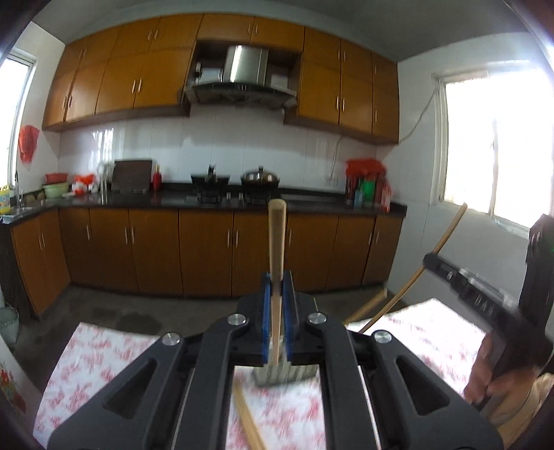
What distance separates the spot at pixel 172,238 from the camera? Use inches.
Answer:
52.2 in
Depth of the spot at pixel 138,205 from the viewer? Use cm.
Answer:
121.8 cm
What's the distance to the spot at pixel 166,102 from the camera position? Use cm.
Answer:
123.3 cm
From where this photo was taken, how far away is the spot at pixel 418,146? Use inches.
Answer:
60.6 in
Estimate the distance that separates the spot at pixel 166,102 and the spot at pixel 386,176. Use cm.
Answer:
218.1 cm
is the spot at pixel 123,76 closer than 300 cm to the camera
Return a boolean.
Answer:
true
